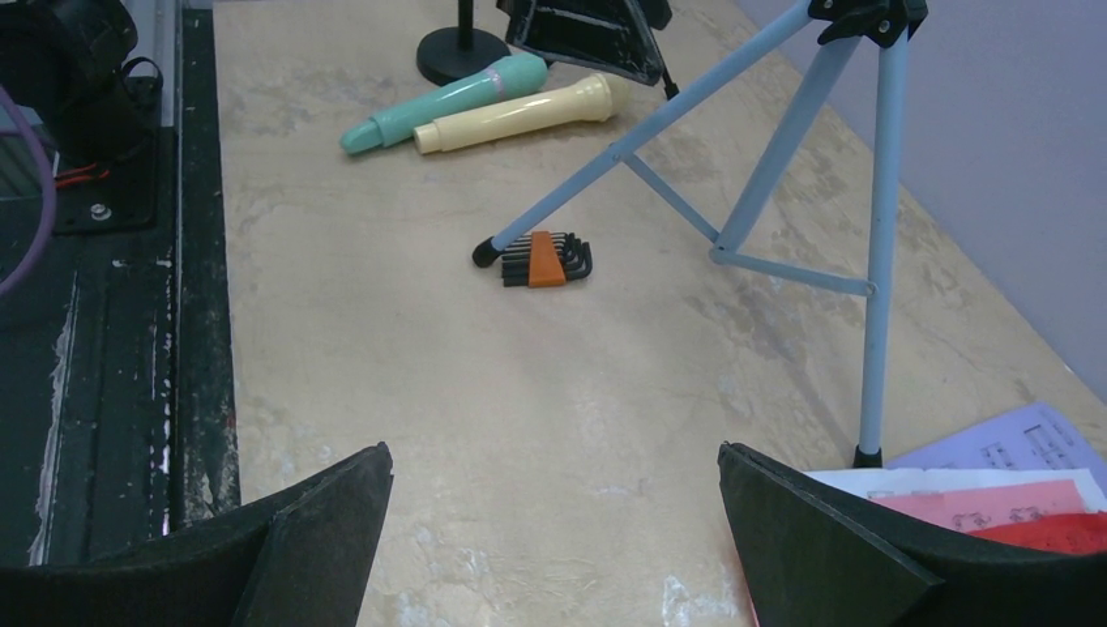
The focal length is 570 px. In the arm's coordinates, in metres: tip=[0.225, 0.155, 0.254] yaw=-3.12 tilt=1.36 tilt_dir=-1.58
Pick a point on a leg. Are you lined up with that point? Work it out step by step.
Leg: at (893, 58)
Going straight down, the gripper lands at: (498, 615)
Gap right in the picture: about 0.184 m
Gap up in the picture: about 0.234 m
Picture right, in the arm's axes = (cos(yaw), sin(yaw)) = (cos(-3.12), sin(-3.12)) = (-1.000, -0.022)
Picture up, in the arm's axes = (-sin(yaw), cos(yaw)) = (0.022, -1.000)
Move = gap right * picture right + gap up * picture up = 0.184 * (-1.000, -0.022) + 0.234 * (0.022, -1.000) = (-0.179, -0.238) m
New position = tip + move = (0.225, 0.155) + (-0.179, -0.238) = (0.046, -0.083) m
Length of the move = sqrt((-0.179)^2 + (-0.238)^2) = 0.298 m
Lined up (within 0.02 m)? 0.298 >= 0.02, so no
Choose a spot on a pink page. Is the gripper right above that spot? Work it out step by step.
Pink page: at (962, 510)
Going straight down, the gripper lands at: (498, 615)
Gap right in the picture: about 0.339 m
Gap up in the picture: about 0.071 m
Picture right, in the arm's axes = (cos(yaw), sin(yaw)) = (cos(-3.12), sin(-3.12)) = (-1.000, -0.022)
Picture up, in the arm's axes = (-sin(yaw), cos(yaw)) = (0.022, -1.000)
Move = gap right * picture right + gap up * picture up = 0.339 * (-1.000, -0.022) + 0.071 * (0.022, -1.000) = (-0.337, -0.078) m
New position = tip + move = (0.225, 0.155) + (-0.337, -0.078) = (-0.112, 0.077) m
Length of the move = sqrt((-0.337)^2 + (-0.078)^2) = 0.346 m
Lined up (within 0.02 m)? 0.346 >= 0.02, so no
